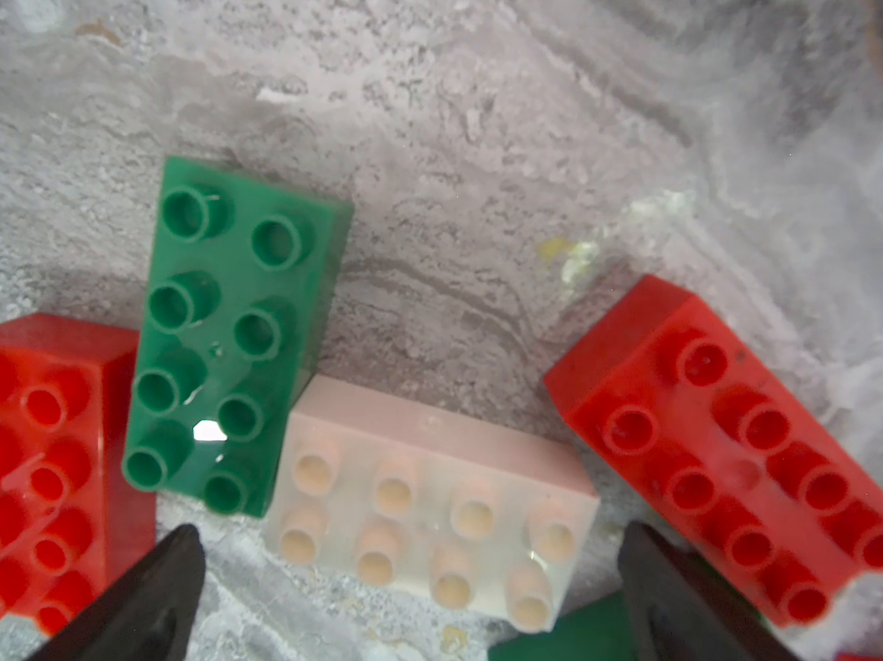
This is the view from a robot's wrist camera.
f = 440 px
From one end to the other, the pale pink brick seen at (431, 498) is roughly 6 cm.
The distance from the camera to the dark green brick seen at (240, 334) is 8 cm.
Along the camera's viewing axis, the pale pink brick seen at (431, 498) is 9 cm out.
